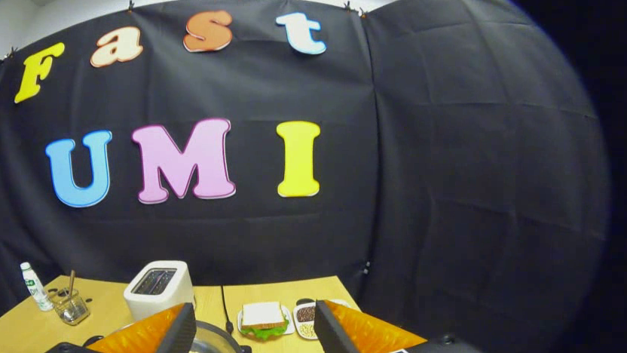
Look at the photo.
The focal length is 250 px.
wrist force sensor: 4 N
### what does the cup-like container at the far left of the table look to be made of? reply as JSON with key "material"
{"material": "glass or clear plastic"}

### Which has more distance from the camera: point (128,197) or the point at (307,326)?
Point (128,197).

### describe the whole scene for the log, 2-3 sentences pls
A light wood-coloured table stands in front of a black backdrop that has big colourful letters on it. On the table are a sandwich on a plate, a white appliance-like object with a dark top panel, a clear glass with something sticking out of it, and a white bottle. Two orange and black gripper fingers reach in from the bottom of the frame.

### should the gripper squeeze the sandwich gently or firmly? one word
Gently

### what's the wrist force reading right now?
4 N

